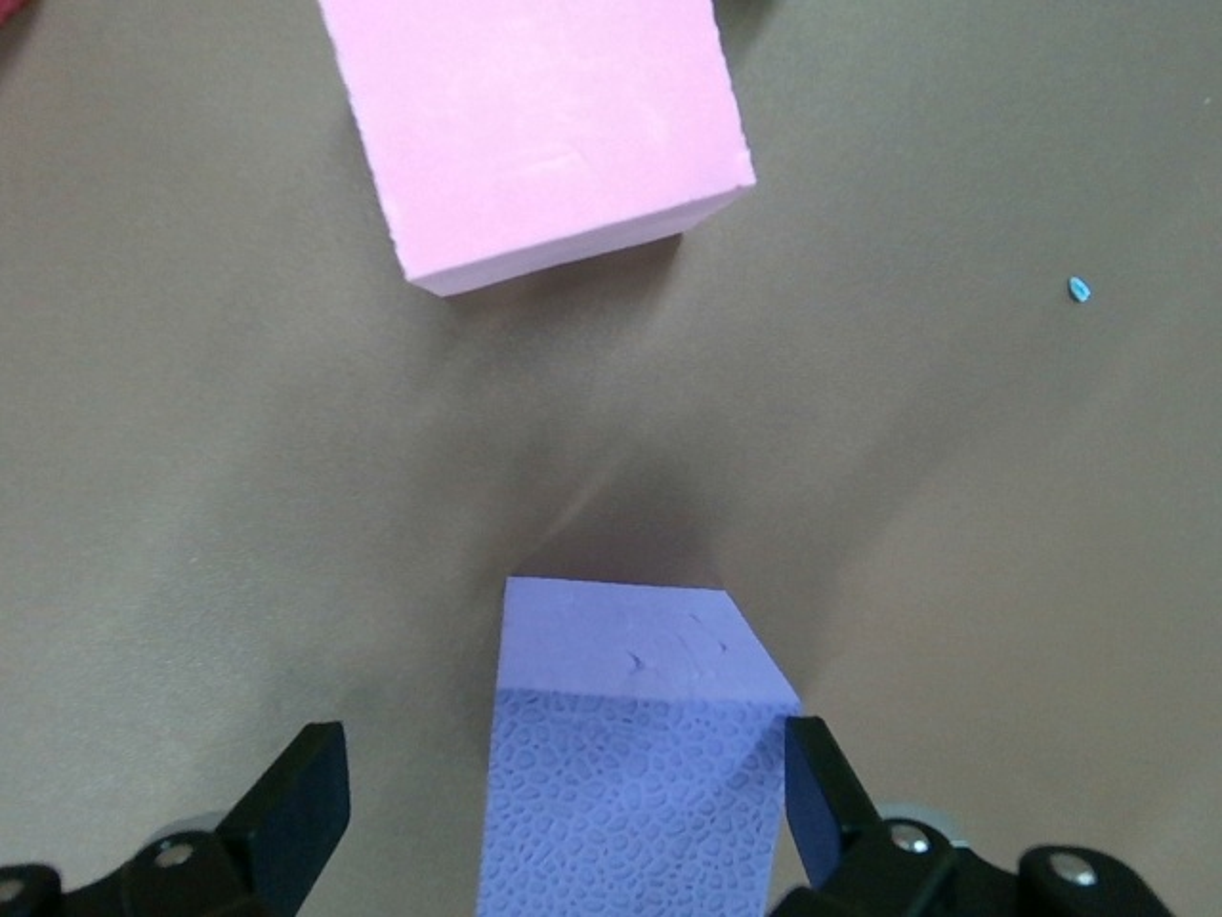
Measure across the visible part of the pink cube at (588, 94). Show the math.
Physical size ≈ 6.2 cm
Opposite edges: (365, 153), (725, 58)
Apparent size = √((725 - 365)² + (153 - 58)²) = 372 px
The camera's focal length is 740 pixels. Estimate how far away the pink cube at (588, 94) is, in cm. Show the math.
Depth = focal length · physical size / apparent size = 740 · 6.2 / 372 = 12.3 cm
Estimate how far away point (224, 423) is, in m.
0.179
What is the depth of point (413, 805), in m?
0.203
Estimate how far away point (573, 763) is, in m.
0.141
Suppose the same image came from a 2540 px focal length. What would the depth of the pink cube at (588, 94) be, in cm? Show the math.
Depth = focal length · physical size / apparent size = 2540 · 6.2 / 372 = 42.3 cm
